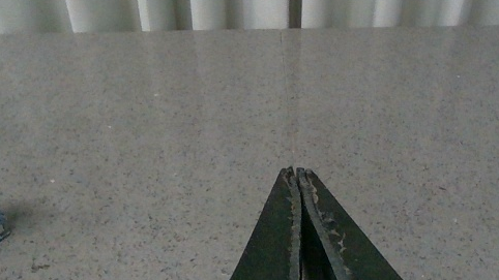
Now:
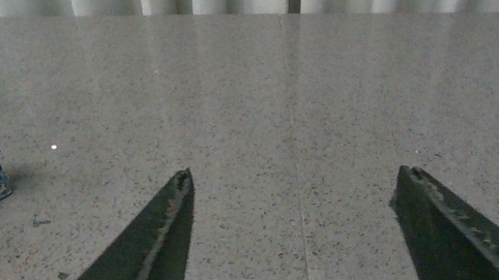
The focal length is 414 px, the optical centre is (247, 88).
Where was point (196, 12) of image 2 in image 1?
[195, 28]
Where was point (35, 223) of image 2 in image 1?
[34, 268]
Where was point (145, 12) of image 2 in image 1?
[144, 28]
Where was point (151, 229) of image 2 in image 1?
on the gripper
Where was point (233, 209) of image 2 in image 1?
[234, 250]
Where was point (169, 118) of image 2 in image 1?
[169, 147]
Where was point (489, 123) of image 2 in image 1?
[493, 151]
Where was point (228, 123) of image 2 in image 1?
[228, 153]
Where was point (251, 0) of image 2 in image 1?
[251, 14]
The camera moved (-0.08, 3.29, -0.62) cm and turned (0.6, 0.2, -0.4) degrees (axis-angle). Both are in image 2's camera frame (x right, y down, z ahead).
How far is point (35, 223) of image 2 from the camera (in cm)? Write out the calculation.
Match in image 1: (34, 268)
Lens distortion: small
With the camera's turn undone = (34, 268) rotated by (-0.6, -0.2, 0.4) degrees = (30, 272)
Disparity in y = 272 − 223 = 49 px
Pixels from centre = 272 − 88 = 184 px
Depth = (focal length × move down − pixels from centre × move ahead) ÷ disparity = (414 × 3.29 − 184 × (-0.62)) ÷ 49 = (1362.06 − (-114.08)) ÷ 49 = 1476.14 ÷ 49 = 30.1 cm
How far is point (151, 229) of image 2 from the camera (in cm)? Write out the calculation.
Match in image 1: it moves with the camera, so can't triangulate
Depth by eye ≈ 7.5 cm
